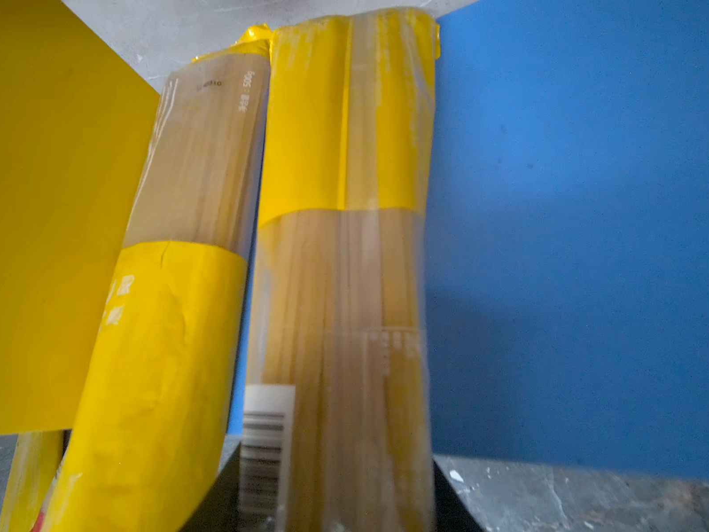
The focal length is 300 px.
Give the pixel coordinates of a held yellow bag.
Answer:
[341,276]

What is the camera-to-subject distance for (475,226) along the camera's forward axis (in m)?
0.12

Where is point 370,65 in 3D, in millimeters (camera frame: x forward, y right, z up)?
(102, 5, 64)

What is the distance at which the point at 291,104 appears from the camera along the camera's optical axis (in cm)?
10.0

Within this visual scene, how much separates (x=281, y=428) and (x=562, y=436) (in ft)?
0.29

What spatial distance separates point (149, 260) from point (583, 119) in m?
0.19

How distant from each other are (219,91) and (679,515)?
349mm

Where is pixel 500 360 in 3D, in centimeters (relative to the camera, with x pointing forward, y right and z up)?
(10.6, 5.0, -3.0)

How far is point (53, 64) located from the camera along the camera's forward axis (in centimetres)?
14.2

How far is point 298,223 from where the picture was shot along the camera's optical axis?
0.08 metres

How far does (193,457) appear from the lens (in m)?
0.12

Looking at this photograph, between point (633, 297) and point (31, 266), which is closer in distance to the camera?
point (633, 297)

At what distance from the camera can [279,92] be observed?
105mm

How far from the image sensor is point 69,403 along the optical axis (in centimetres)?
13.3

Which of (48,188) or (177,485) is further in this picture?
(48,188)

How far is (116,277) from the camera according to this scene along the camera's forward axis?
0.13 m

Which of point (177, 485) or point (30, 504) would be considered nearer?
point (177, 485)

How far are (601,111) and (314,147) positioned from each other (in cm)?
11.2
